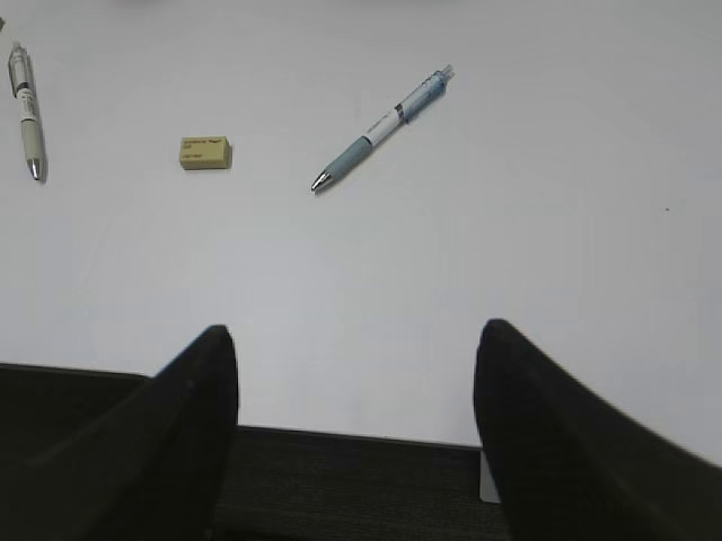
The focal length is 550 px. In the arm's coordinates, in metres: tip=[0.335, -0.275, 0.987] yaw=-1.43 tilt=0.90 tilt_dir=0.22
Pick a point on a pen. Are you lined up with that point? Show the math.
Pen: pixel (432, 89)
Where the gripper would land, going straight down: (402, 514)
Error right in the image: about 0.042 m
Error up in the image: about 0.257 m
Image right, in the arm's axes = (cos(yaw), sin(yaw)) = (cos(-1.43), sin(-1.43)) = (0.140, -0.990)
Image up, in the arm's axes = (-sin(yaw), cos(yaw)) = (0.990, 0.140)
Move = error right * image right + error up * image up = 0.042 * (0.140, -0.990) + 0.257 * (0.990, 0.140) = (0.260, -0.006) m
Target = tip + move = (0.335, -0.275) + (0.260, -0.006) = (0.595, -0.281) m
Length of the move = sqrt(0.260^2 + (-0.006)^2) = 0.260 m
Lined up (within 0.02 m)? 0.260 >= 0.02, so no
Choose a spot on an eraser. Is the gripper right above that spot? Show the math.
Eraser: pixel (201, 152)
Where the gripper would land, going straight down: (402, 514)
Error right in the image: about -0.122 m
Error up in the image: about 0.206 m
Image right, in the arm's axes = (cos(yaw), sin(yaw)) = (cos(-1.43), sin(-1.43)) = (0.140, -0.990)
Image up, in the arm's axes = (-sin(yaw), cos(yaw)) = (0.990, 0.140)
Move = error right * image right + error up * image up = -0.122 * (0.140, -0.990) + 0.206 * (0.990, 0.140) = (0.187, 0.150) m
Target = tip + move = (0.335, -0.275) + (0.187, 0.150) = (0.522, -0.125) m
Length of the move = sqrt(0.187^2 + 0.150^2) = 0.240 m
Lined up (within 0.02 m)? 0.240 >= 0.02, so no
